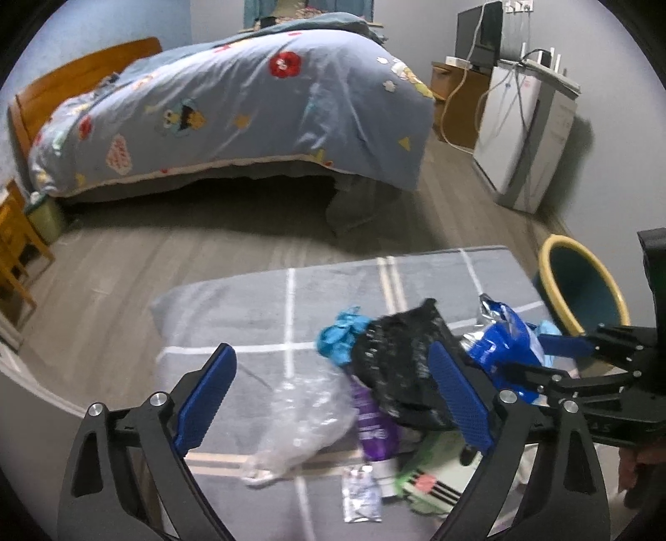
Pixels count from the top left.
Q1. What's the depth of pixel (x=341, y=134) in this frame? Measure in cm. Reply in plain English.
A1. Approximately 49.7 cm.

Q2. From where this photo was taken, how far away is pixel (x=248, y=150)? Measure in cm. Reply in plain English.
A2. I'd estimate 57.1 cm.

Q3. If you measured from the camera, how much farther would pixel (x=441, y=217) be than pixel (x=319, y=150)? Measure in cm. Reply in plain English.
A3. By about 25.8 cm.

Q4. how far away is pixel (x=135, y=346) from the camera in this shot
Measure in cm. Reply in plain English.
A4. Looks like 46.5 cm.

